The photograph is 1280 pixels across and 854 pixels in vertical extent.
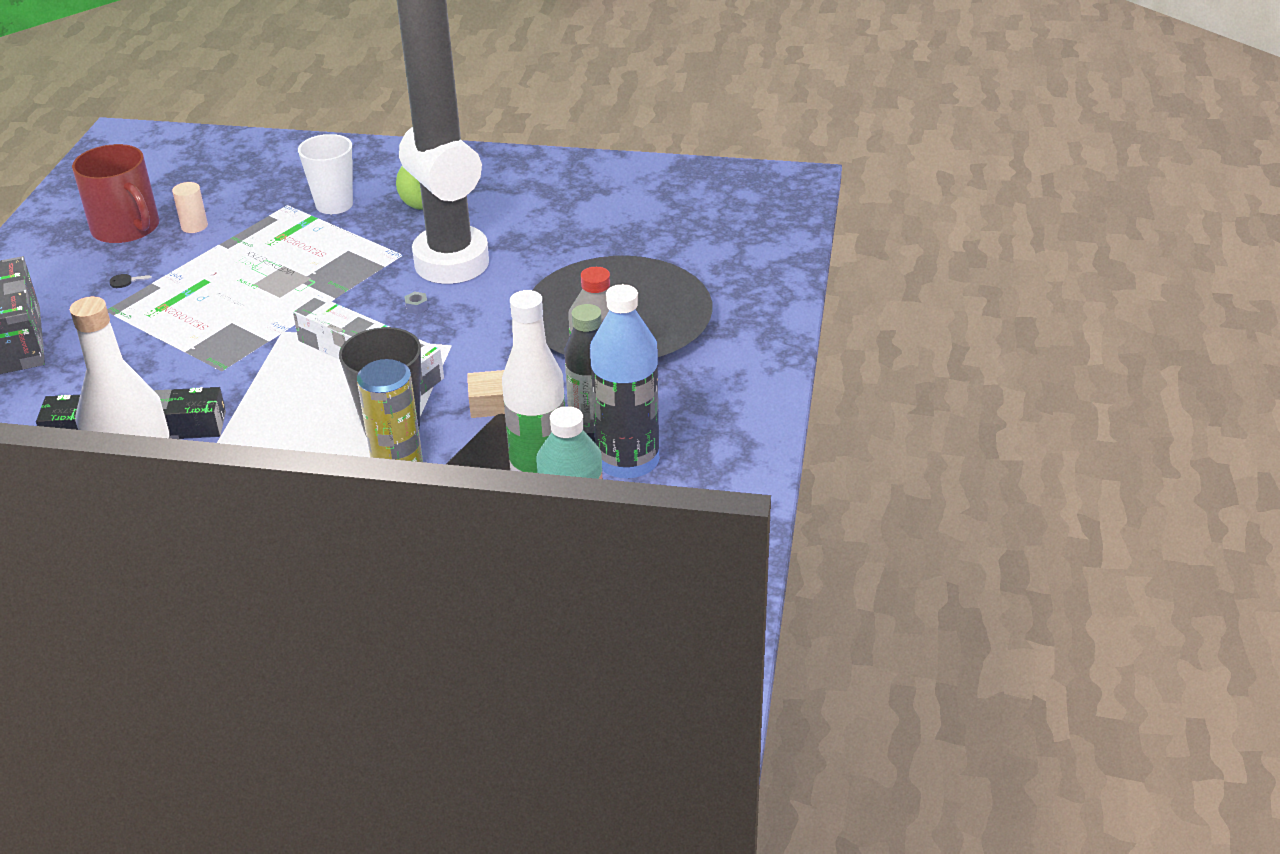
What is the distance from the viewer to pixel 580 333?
1.596m

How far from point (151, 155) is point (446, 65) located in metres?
0.624

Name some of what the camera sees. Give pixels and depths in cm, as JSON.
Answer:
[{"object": "mug", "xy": [116, 193], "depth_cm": 196.2}, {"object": "key", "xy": [125, 280], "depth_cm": 193.1}]

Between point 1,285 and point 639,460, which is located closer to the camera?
point 639,460

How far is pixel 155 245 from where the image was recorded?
1998 millimetres

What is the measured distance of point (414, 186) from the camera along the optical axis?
2.008m

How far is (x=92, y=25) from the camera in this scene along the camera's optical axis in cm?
419.8

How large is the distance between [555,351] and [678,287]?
0.590ft

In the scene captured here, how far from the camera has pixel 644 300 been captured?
6.138 feet

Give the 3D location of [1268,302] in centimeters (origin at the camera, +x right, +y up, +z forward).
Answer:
(123.4, 24.4, 308.0)

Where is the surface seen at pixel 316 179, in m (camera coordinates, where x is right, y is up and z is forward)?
(-0.414, 0.317, 2.010)

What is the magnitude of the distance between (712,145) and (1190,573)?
5.212ft

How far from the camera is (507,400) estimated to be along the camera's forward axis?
1.530 m

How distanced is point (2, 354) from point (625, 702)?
1.037 meters

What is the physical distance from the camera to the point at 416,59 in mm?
1746

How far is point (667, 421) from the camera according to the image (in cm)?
169.8

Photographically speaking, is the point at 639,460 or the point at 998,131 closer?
the point at 639,460

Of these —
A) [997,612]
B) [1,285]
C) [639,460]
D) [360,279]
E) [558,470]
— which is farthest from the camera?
[997,612]
